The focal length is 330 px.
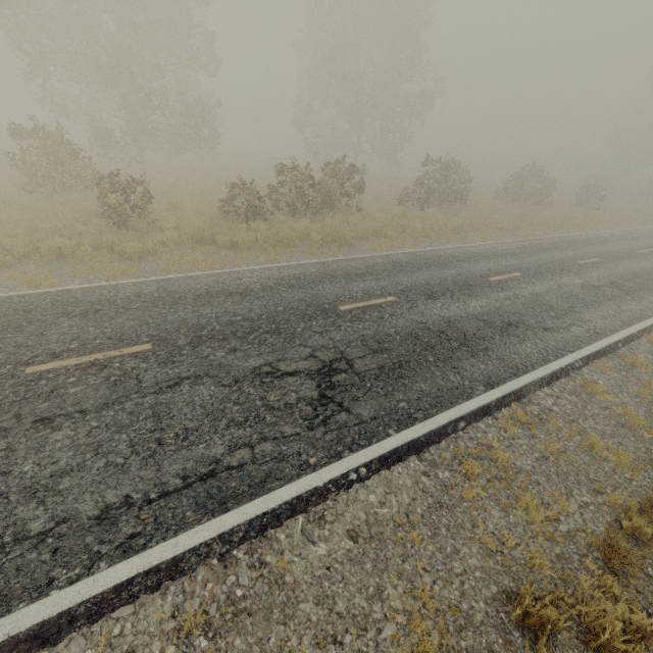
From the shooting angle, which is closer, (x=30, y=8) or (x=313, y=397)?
(x=313, y=397)

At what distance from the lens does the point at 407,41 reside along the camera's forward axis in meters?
27.7

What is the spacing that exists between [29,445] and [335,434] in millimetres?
3823

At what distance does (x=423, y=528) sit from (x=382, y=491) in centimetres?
60

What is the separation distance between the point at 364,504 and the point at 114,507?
2.78m

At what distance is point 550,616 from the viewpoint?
289 centimetres

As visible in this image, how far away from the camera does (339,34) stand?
99.0ft

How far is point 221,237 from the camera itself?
12156 millimetres

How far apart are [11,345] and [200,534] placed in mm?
5023

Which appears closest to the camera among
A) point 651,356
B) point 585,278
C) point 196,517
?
point 196,517

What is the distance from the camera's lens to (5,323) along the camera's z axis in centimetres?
621

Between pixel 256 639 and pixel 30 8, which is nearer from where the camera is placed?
pixel 256 639

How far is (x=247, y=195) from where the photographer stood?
14312mm

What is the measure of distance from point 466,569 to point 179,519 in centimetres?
310

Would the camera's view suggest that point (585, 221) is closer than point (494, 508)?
No

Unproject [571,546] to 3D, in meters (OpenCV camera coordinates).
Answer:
(2.83, 2.53, 3.76)

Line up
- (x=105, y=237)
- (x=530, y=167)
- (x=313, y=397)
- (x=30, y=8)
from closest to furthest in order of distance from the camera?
(x=313, y=397) < (x=105, y=237) < (x=30, y=8) < (x=530, y=167)

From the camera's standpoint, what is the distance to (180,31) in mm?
26047

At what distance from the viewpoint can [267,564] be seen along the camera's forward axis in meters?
3.32

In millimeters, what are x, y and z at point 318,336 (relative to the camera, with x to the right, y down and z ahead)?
(-158, 200, 6738)

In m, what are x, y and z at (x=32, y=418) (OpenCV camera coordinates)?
(-3.90, 1.22, 4.32)

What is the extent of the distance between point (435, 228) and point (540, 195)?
18217 millimetres

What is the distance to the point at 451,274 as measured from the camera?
10.8 m
